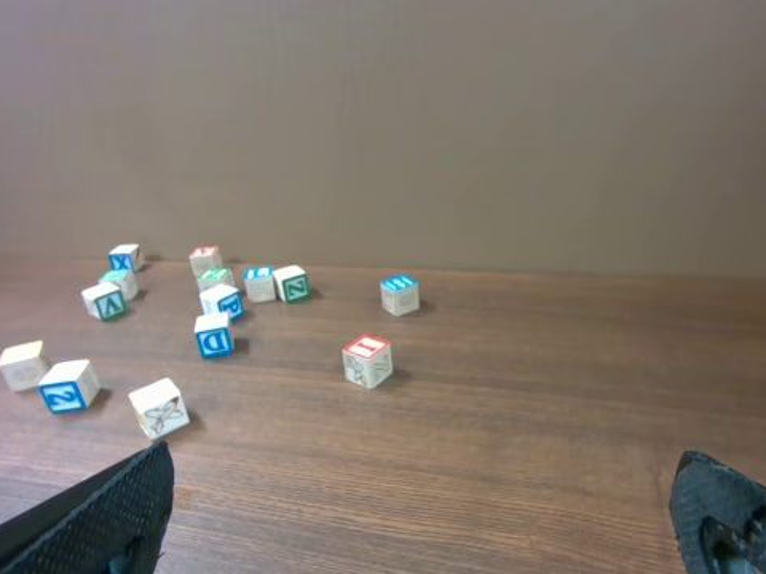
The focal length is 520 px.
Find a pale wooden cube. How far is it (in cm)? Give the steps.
Pixel: (157, 401)
Opposite edges: (149, 384), (170, 433)
Size in pixels = √((170 − 149)² + (433 − 384)²) = 53 px
Physical size ≈ 3.9 cm
Distance from the camera = focal length × physical size / size in pixels = 520 × 3.9 / 53 = 38.3 cm
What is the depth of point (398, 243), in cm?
64.1
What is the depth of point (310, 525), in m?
0.304
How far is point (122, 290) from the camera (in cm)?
59.8
